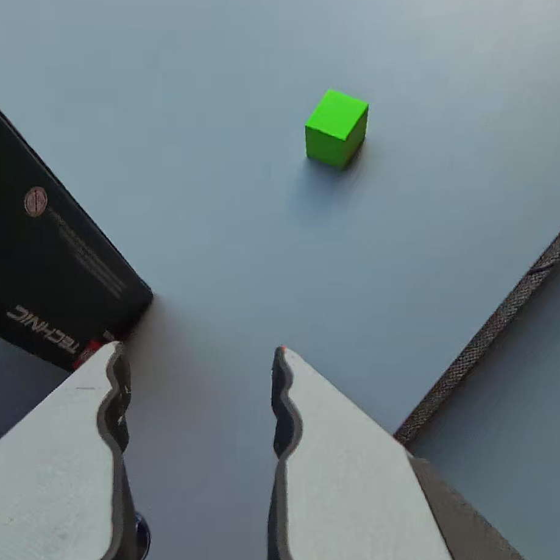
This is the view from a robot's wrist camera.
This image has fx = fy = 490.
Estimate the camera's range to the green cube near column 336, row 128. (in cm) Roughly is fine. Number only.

30

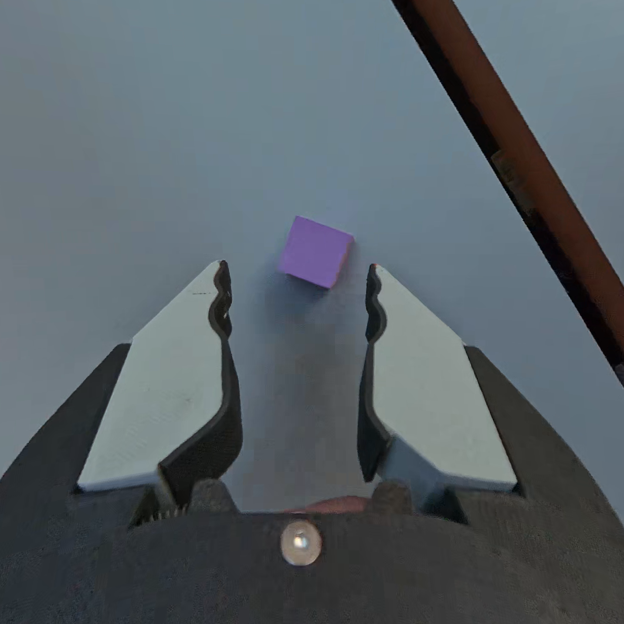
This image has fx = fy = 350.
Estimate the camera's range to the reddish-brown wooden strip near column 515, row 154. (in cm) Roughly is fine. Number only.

16

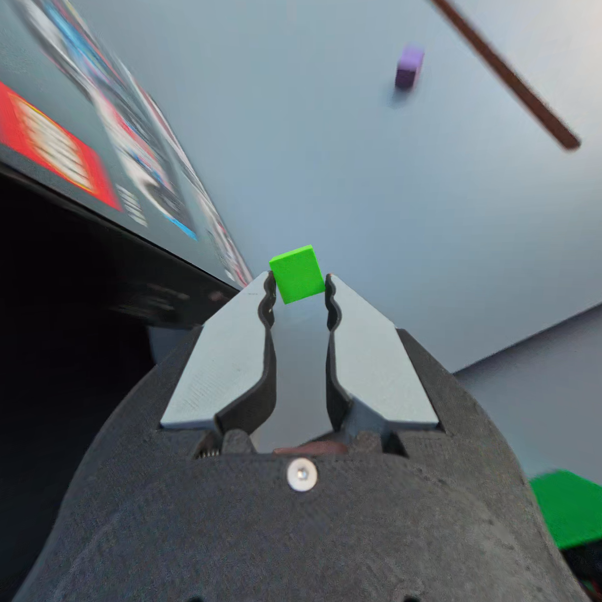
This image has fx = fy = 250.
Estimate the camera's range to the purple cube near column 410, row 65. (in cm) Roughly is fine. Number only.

31

